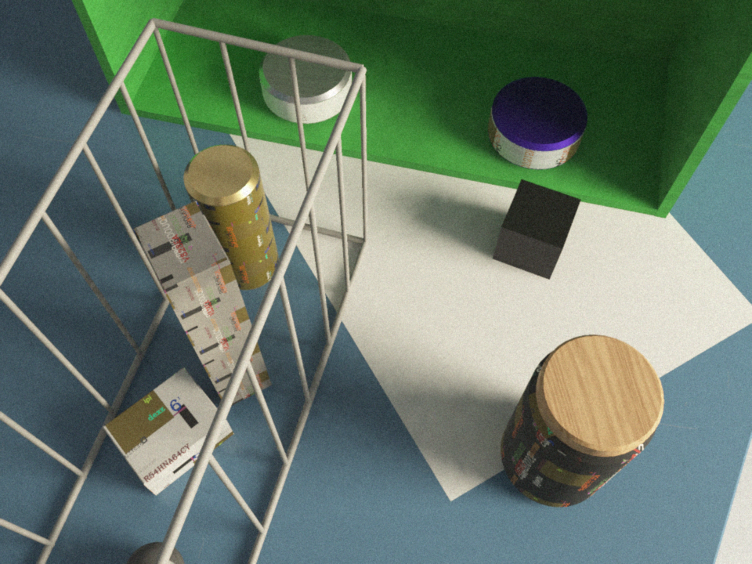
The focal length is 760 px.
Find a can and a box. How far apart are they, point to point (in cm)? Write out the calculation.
Can: pixel (235, 210), depth ≈ 53.1 cm
Box: pixel (165, 431), depth ≈ 54.5 cm
Gap across the image ≈ 16.6 cm
Depth gap = 54.5 - 53.1 = 1.4 cm
Total distance = √(gap across the image² + depth gap²) = √(16.6² + 1.4²) = 16.7 cm
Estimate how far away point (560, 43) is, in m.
0.76
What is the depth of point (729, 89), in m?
0.53
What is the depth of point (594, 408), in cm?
44.0
